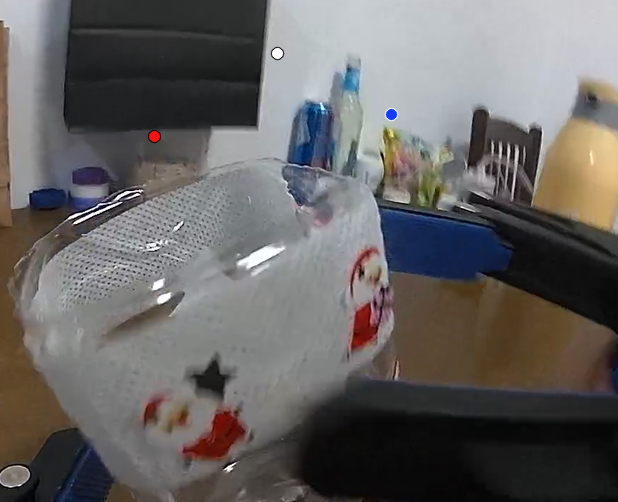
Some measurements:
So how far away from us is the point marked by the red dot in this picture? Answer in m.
About 0.539 meters.
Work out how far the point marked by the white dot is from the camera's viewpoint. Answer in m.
Around 0.715 meters.
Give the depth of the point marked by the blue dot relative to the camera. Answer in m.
0.934 meters or so.
